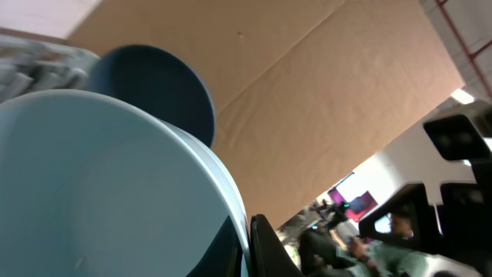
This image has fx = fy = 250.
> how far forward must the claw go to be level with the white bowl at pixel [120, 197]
1.3 in
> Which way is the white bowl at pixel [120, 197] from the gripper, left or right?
left
